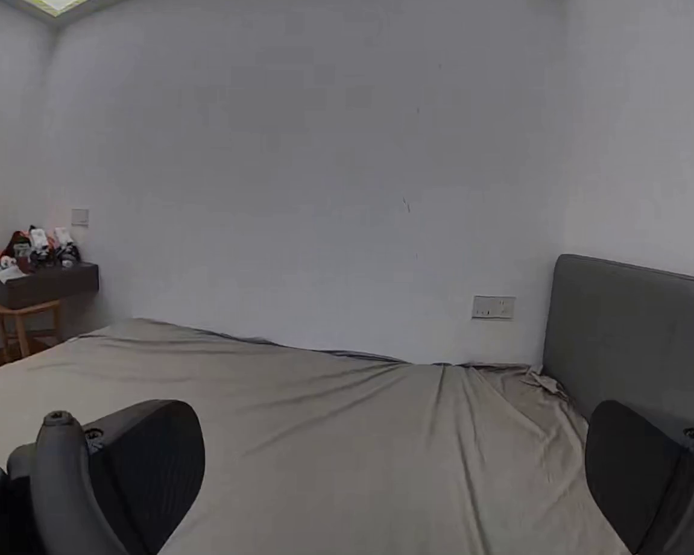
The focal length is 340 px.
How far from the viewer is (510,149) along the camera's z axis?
1197 millimetres

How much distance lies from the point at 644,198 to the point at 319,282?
120.4 cm

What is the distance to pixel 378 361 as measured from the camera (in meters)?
1.374

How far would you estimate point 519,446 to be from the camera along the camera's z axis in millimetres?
774

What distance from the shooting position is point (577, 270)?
101.2 cm

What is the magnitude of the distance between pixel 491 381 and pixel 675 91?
1.146m

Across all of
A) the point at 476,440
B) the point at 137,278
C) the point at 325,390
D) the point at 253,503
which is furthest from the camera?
the point at 137,278

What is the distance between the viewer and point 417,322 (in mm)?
1370

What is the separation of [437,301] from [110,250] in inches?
65.31

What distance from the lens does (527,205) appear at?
4.008 feet

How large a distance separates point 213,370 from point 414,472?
77.9 centimetres

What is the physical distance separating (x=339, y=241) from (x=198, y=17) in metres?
1.368

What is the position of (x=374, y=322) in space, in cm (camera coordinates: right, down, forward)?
(10.9, 18.3, 139.7)

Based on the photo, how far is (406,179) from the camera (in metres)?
1.284

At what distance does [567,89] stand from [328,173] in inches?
43.26

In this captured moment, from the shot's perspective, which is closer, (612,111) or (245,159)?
(612,111)

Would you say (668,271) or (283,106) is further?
(283,106)

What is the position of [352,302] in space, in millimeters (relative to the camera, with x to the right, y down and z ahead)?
(21, 101, 1397)

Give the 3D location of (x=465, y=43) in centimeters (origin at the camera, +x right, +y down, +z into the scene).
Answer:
(47.4, -97.6, 114.6)

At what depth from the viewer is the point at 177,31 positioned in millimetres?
1329

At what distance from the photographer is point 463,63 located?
1165 millimetres

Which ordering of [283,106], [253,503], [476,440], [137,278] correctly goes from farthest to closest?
[137,278] > [283,106] > [476,440] > [253,503]

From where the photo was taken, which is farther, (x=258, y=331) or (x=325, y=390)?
(x=258, y=331)
